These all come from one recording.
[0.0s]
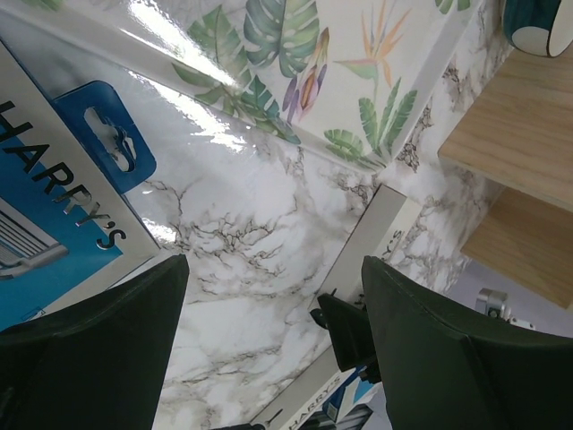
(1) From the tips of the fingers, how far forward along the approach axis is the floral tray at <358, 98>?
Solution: The floral tray at <358, 98>: 6.6 inches.
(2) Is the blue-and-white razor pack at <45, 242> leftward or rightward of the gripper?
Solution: Confirmed: left.
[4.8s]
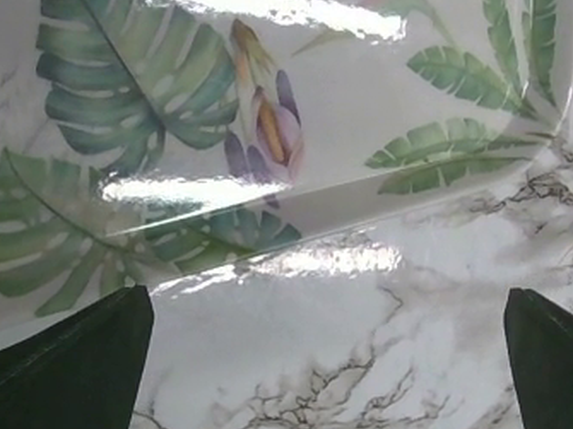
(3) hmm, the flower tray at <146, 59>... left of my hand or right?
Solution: I'd say left.
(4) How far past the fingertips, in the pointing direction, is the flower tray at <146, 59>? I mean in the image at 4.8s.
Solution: 3.2 inches more.
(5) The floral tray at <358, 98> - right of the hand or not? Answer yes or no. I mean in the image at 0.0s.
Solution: Yes.
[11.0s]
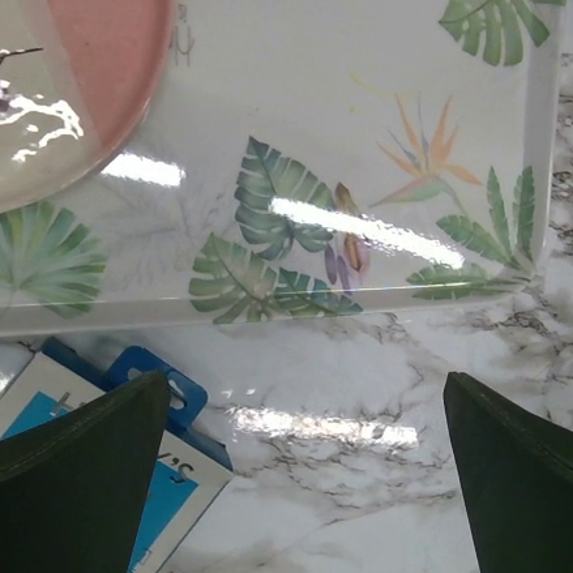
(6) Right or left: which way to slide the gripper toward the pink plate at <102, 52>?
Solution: Left, judging by the image.
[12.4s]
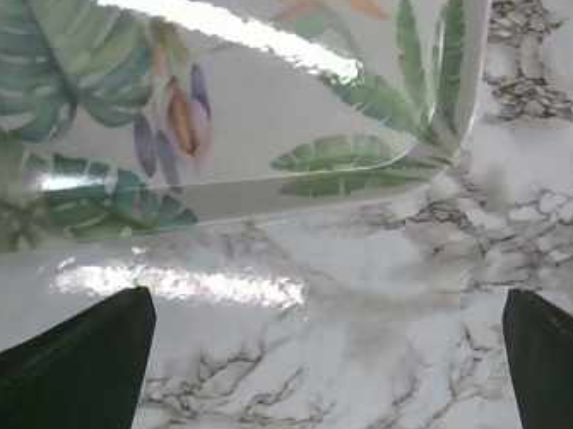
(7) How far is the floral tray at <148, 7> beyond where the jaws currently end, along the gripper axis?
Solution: 4.5 inches or so.
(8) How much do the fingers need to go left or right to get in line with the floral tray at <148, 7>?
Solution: It comes to 2.5 inches left.
